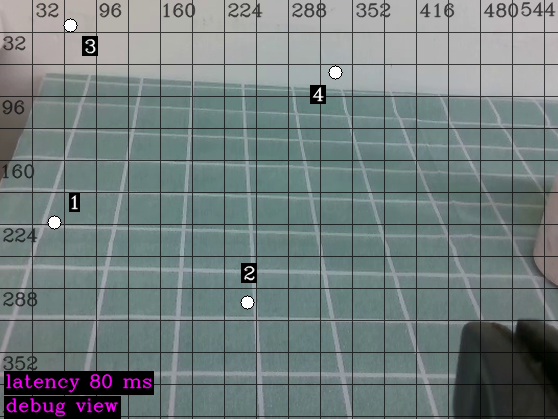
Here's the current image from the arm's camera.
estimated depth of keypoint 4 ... 64.8 cm
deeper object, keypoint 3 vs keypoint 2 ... keypoint 3
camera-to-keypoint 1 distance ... 45.7 cm
